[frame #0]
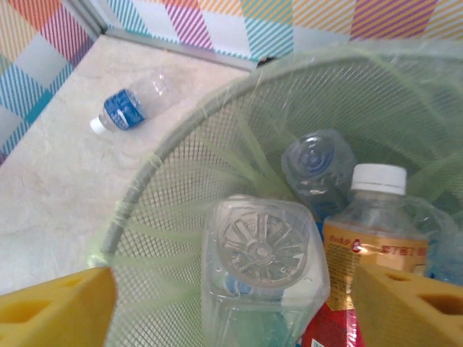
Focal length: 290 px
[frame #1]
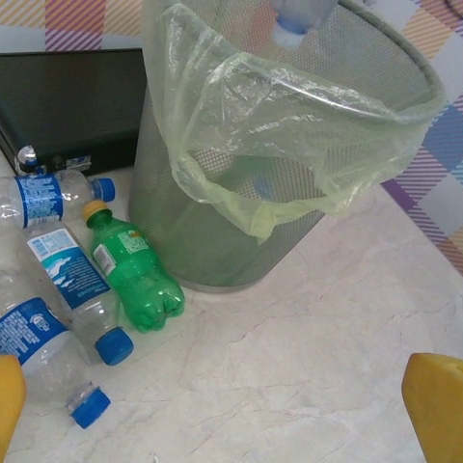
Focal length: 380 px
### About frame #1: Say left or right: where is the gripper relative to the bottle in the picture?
Right.

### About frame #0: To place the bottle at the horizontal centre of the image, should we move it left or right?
Left.

